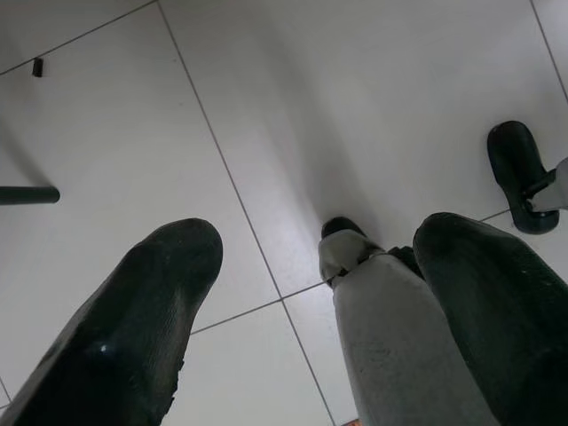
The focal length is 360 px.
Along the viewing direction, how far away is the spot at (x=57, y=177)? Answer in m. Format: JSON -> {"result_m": 0.646}
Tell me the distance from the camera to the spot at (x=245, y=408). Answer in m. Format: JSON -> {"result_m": 0.647}
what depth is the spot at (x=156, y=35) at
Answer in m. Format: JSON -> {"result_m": 0.608}
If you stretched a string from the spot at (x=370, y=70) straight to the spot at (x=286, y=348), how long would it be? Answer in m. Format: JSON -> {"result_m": 0.496}
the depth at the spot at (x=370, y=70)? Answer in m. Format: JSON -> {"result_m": 0.591}
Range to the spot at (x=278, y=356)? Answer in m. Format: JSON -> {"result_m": 0.638}
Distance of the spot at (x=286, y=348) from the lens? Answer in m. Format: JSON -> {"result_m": 0.636}
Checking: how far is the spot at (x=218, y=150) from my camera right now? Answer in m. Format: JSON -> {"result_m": 0.619}
